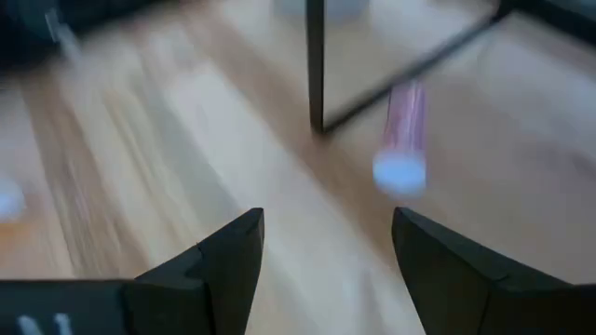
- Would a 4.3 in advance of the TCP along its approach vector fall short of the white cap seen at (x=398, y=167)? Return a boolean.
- False
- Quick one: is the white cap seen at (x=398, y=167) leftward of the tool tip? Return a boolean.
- False
